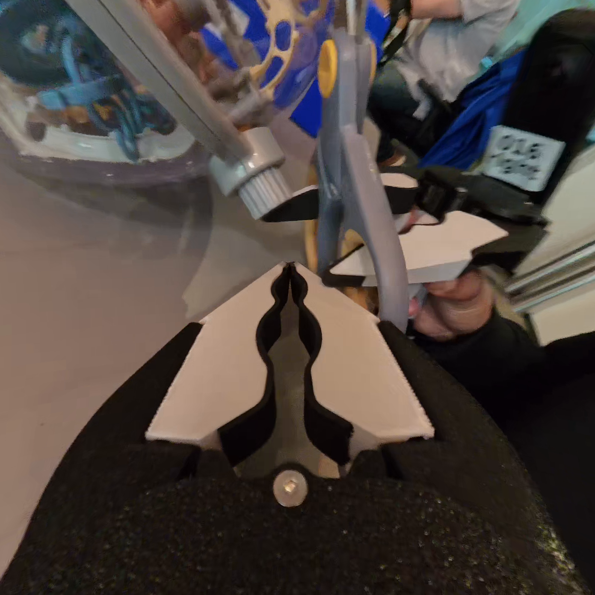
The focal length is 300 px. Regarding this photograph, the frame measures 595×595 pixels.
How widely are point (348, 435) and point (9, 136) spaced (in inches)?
5.75

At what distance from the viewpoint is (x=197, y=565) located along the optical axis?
0.04 m

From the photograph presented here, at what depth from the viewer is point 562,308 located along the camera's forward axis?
2.38 meters

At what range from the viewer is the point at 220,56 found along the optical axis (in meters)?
0.09

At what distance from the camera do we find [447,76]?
1467 mm

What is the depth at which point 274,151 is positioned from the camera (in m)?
0.12

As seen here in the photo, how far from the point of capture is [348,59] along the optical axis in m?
0.10

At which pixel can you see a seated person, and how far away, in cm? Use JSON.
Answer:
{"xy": [450, 32], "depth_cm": 137.9}

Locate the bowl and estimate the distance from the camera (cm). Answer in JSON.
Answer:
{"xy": [68, 153], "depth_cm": 10.6}

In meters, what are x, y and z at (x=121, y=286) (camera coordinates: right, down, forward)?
(-0.087, -0.005, 0.147)

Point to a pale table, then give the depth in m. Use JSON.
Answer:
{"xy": [29, 305], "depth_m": 0.122}

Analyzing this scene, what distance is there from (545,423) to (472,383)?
0.06m

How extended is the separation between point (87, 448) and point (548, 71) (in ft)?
0.78

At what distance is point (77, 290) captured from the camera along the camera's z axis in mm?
135

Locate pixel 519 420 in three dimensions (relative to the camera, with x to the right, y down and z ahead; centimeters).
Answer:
(18.7, 10.4, 26.0)

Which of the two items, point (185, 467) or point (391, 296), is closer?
point (185, 467)

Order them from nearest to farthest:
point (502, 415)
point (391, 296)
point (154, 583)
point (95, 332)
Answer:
point (154, 583) → point (391, 296) → point (95, 332) → point (502, 415)

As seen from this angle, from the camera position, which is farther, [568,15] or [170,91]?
[568,15]

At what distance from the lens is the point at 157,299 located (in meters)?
0.15

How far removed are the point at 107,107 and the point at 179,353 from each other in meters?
0.08
